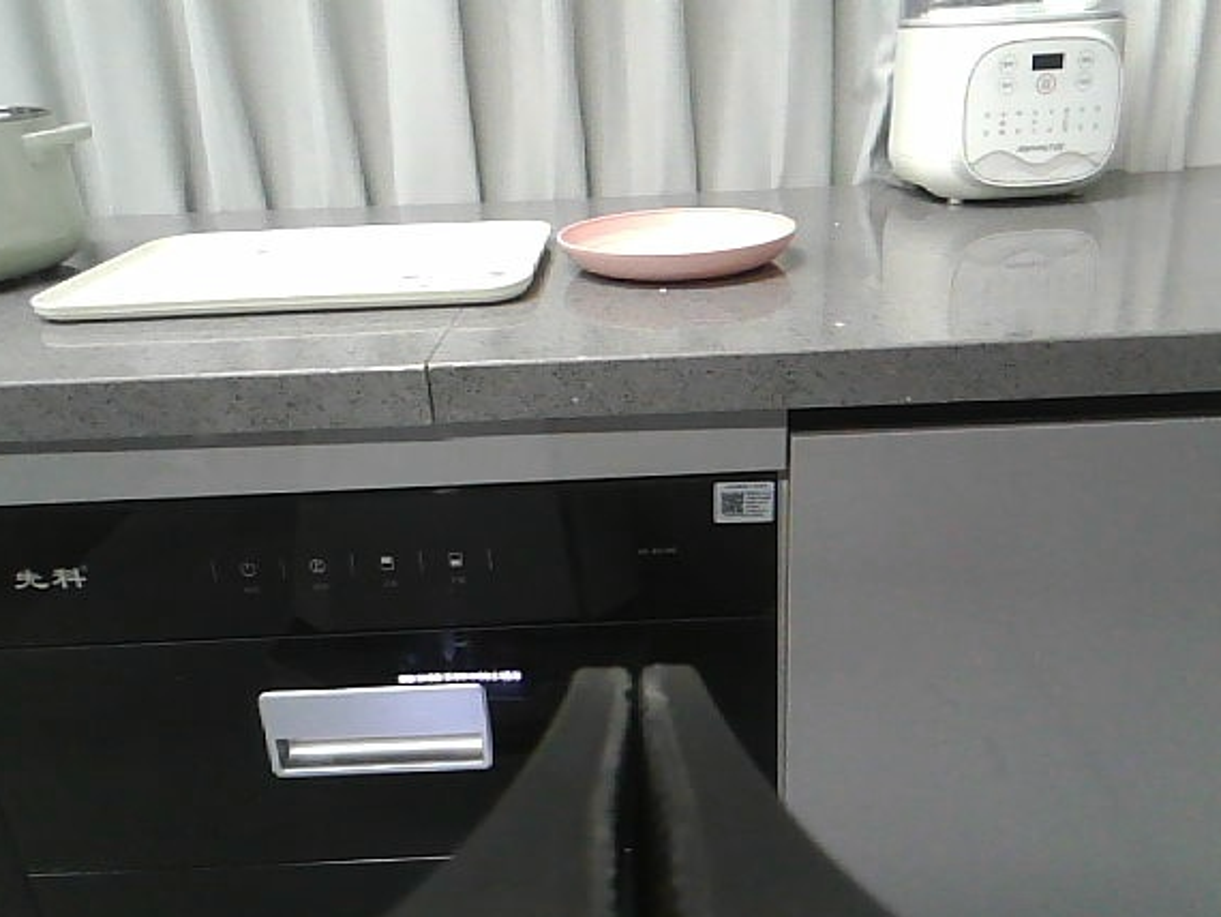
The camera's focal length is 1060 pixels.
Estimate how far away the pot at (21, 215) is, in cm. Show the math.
Actual size: about 13.8 cm
Opposite edges: (21, 108), (21, 273)
Size in the image = 273 - 108 = 165 px
Depth = focal length * actual size / size in the image = 1060 * 13.8 / 165 = 88.7 cm
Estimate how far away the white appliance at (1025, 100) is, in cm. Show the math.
Actual size: about 21.5 cm
Opposite edges: (894, 100), (1119, 100)
Size in the image = 1119 - 894 = 225 px
Depth = focal length * actual size / size in the image = 1060 * 21.5 / 225 = 101.3 cm
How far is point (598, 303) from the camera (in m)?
0.79
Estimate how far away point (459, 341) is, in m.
0.71
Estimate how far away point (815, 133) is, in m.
1.23
